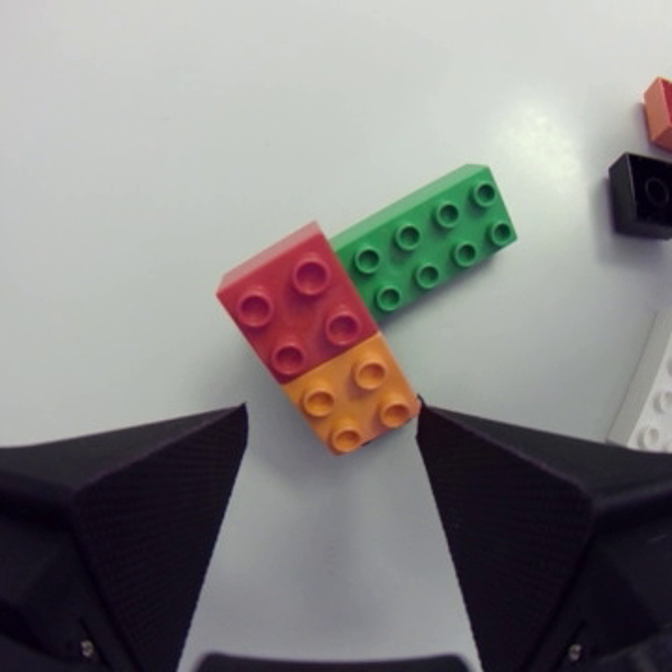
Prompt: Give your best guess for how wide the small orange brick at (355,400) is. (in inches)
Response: 1.2

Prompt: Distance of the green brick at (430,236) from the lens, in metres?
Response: 0.143

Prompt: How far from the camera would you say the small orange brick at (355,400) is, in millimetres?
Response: 116

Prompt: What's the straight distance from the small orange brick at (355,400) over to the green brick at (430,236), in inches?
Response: 2.5

